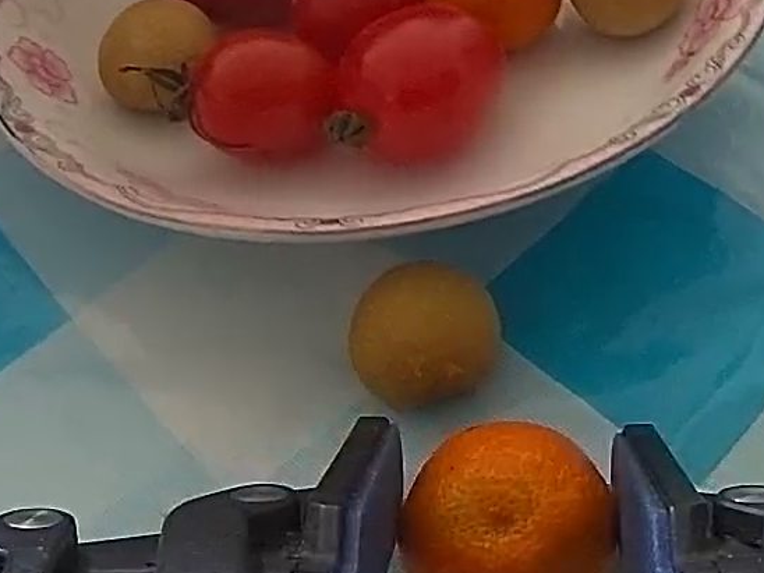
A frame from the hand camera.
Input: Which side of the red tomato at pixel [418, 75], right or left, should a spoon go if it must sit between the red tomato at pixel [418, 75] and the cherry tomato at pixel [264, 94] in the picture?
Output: left
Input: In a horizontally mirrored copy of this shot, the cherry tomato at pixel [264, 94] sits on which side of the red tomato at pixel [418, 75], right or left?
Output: right
